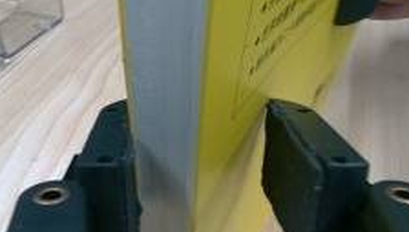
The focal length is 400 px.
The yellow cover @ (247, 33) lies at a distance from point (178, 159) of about 2.8 cm.
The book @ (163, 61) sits 7.0 cm from the camera.
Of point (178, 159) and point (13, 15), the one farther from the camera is point (13, 15).
